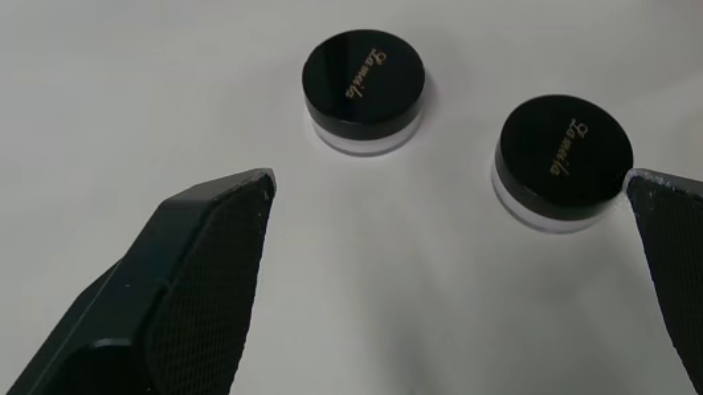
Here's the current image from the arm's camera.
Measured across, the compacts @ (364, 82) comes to 2 inches.
